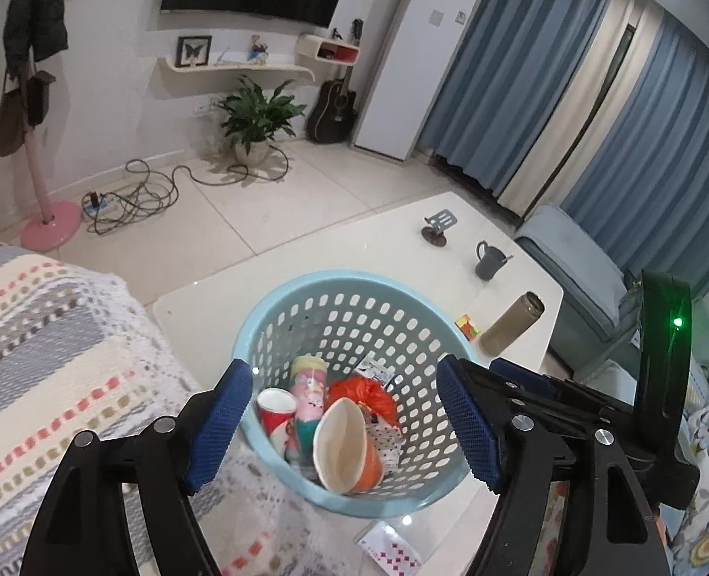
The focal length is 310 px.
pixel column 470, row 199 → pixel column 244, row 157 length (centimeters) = 182.8
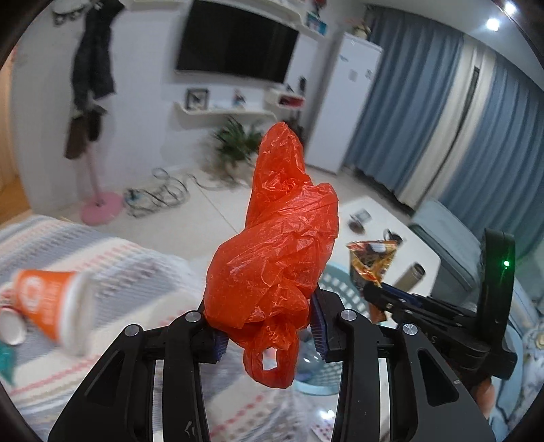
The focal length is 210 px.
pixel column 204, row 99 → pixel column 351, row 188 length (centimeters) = 188.0
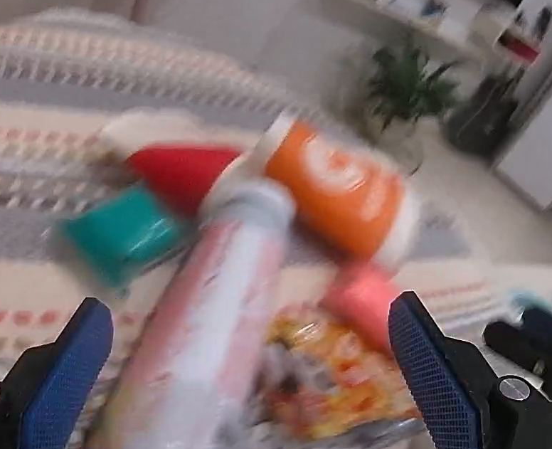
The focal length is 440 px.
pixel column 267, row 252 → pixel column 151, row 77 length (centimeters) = 21.5
